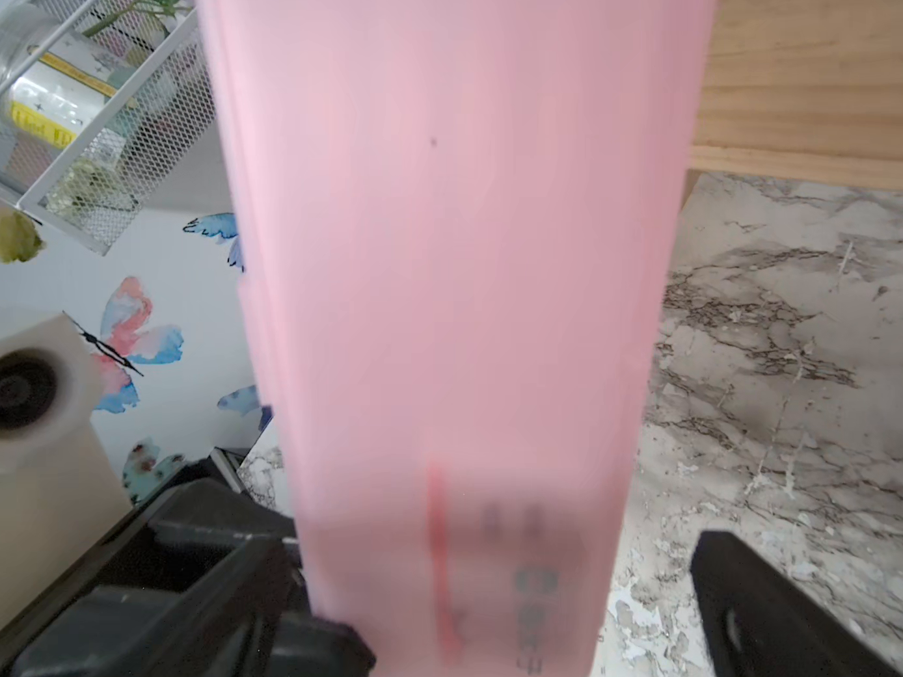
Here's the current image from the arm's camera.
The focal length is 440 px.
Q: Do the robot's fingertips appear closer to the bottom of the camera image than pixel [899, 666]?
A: no
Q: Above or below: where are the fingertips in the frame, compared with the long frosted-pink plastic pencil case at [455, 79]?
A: below
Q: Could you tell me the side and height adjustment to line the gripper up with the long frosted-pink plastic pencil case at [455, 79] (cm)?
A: 0.4 centimetres left / 8.8 centimetres up
